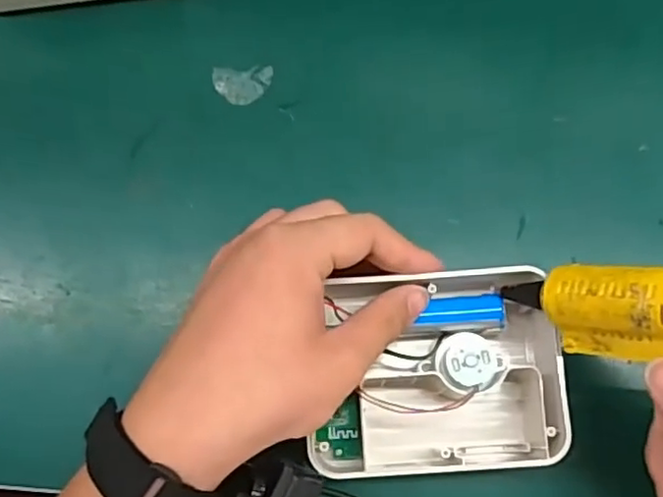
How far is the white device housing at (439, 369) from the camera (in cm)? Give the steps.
Opposite edges: (306, 441), (571, 440)
Physical size ≈ 13.8 cm
Apparent size = √((571 - 306)² + (441 - 440)²) = 265 px
Focal length ≈ 640 px
Distance = focal length × physical size / apparent size = 640 × 13.8 / 265 = 33.3 cm
